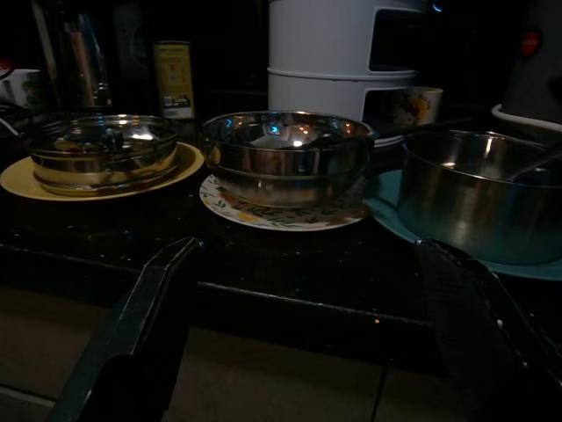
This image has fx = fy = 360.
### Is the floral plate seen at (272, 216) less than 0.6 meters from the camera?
yes

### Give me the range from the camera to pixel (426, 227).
0.308 meters

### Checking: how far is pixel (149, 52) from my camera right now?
0.661 meters

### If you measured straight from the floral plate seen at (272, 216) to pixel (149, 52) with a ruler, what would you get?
0.492 meters

